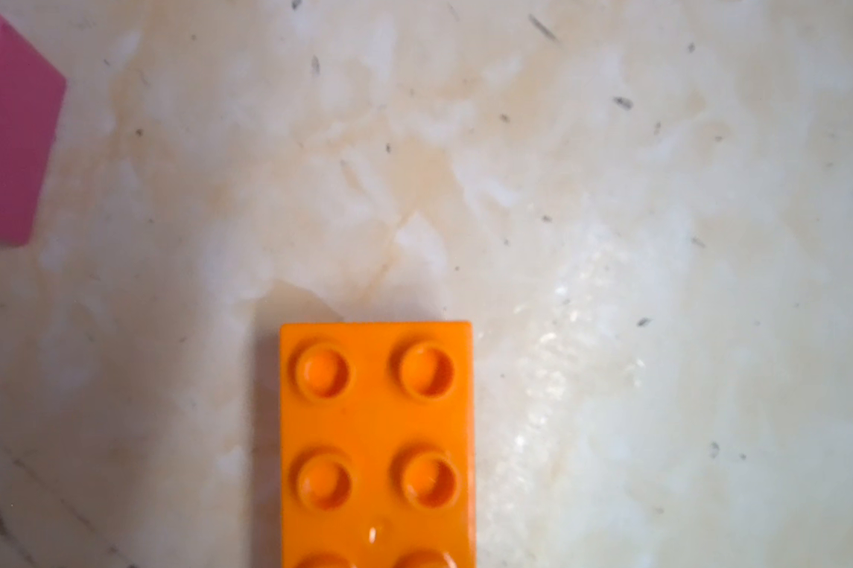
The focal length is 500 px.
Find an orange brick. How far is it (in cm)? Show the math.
Pixel: (377, 383)
Opposite edges: (282, 534), (474, 531)
Apparent size = √((474 - 282)² + (534 - 531)²) = 192 px
Physical size ≈ 3.1 cm
Distance = focal length × physical size / apparent size = 500 × 3.1 / 192 = 8.1 cm
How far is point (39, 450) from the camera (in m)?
0.10
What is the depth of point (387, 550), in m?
0.08
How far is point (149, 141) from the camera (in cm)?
9.6
